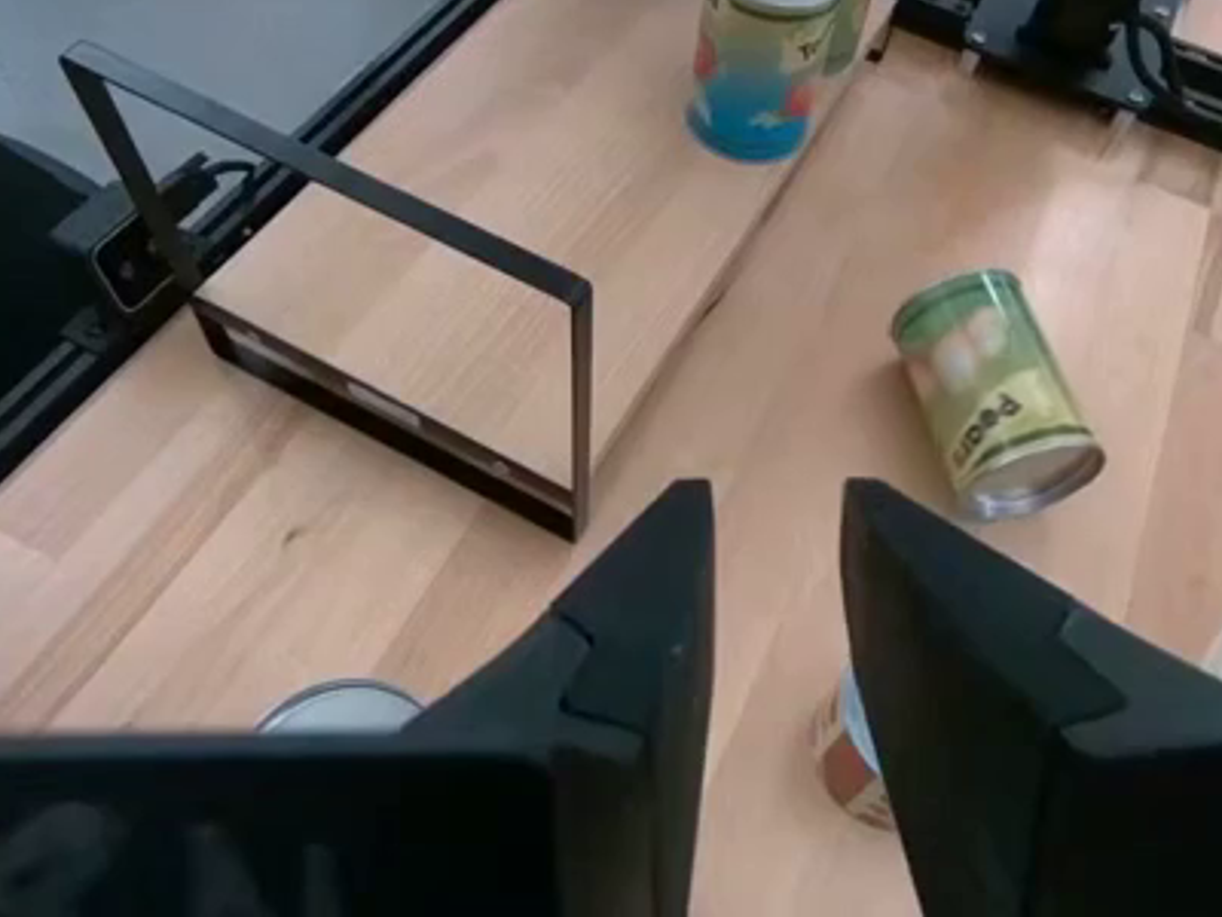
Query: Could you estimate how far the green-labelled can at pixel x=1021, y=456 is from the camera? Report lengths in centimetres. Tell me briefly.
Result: The distance from the camera to the green-labelled can at pixel x=1021, y=456 is 41.4 centimetres.
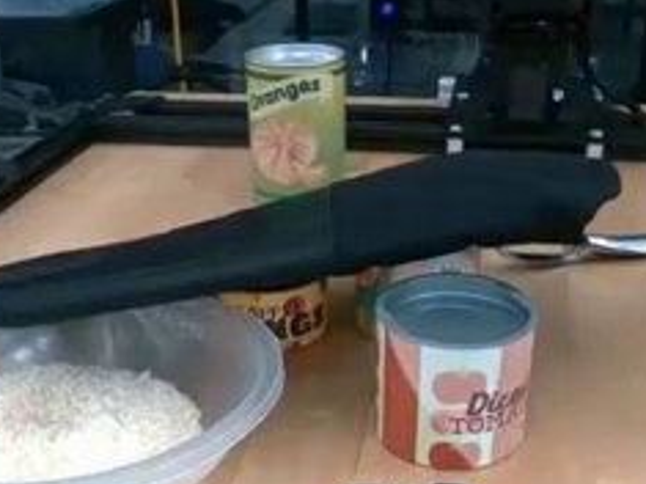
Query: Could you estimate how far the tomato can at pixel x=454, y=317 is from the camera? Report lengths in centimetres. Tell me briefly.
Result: The distance from the camera to the tomato can at pixel x=454, y=317 is 34.5 centimetres.
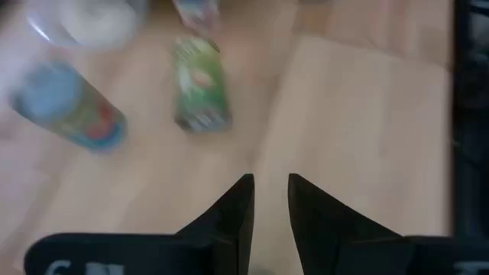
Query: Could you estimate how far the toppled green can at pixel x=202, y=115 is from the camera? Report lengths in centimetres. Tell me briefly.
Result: The distance from the camera to the toppled green can at pixel x=202, y=115 is 28.8 centimetres.
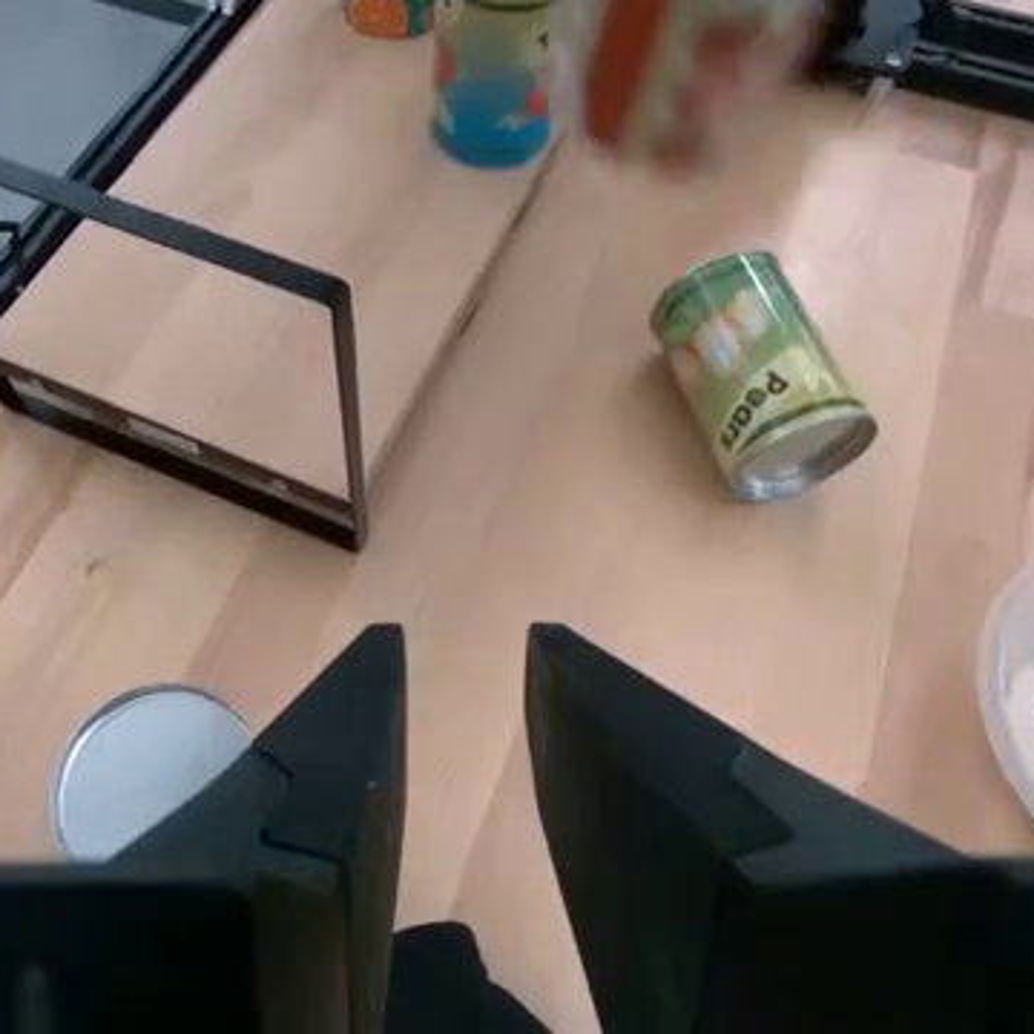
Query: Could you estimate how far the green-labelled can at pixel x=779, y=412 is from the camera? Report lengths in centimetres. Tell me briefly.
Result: The distance from the camera to the green-labelled can at pixel x=779, y=412 is 39.3 centimetres.
